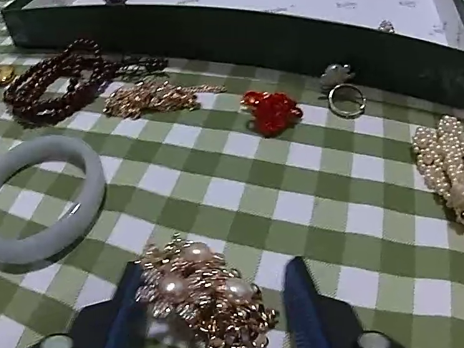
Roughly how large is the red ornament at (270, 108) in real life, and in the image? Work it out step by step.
Actual span ≈ 2.0 cm
Opposite edges: (253, 118), (290, 98)
Apparent span = √((290 - 253)² + (118 - 98)²) = 42 px
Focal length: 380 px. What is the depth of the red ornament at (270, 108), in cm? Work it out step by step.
Distance from the camera = focal length · actual span / apparent span = 380 · 2.0 / 42 = 18.1 cm
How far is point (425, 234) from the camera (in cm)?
13.2
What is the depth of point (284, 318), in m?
0.118
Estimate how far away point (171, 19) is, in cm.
20.5
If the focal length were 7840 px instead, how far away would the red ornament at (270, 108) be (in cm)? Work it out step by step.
Distance from the camera = focal length · actual span / apparent span = 7840 · 2.0 / 42 = 373.3 cm
